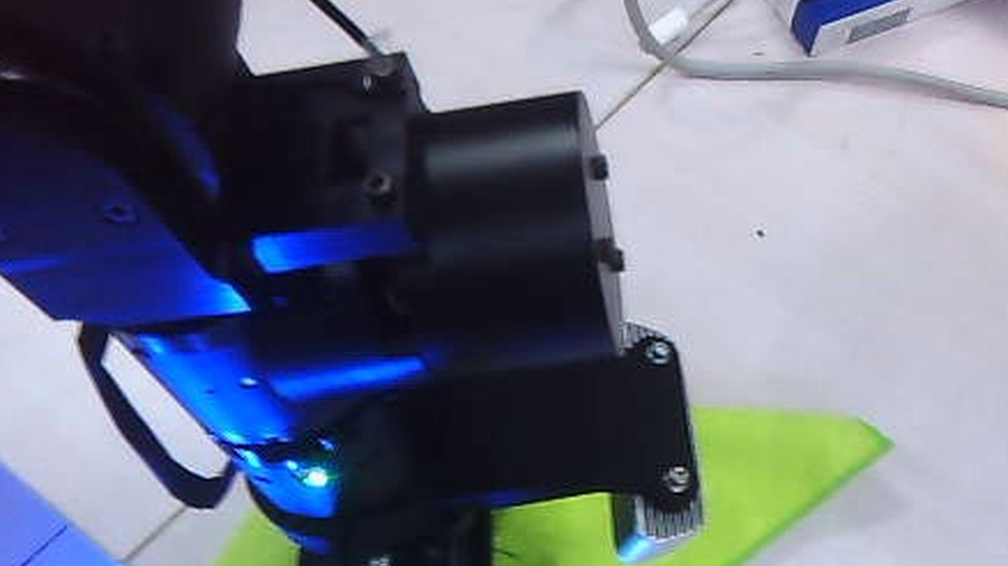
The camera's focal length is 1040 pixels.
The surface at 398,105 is 23.7 centimetres above the work surface.
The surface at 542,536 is 1.7 centimetres above the work surface.
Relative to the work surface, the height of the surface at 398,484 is 13.2 centimetres.
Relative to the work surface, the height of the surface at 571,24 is 0.0 centimetres.
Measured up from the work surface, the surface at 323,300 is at 21.3 centimetres.
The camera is 40.0 centimetres above the work surface.
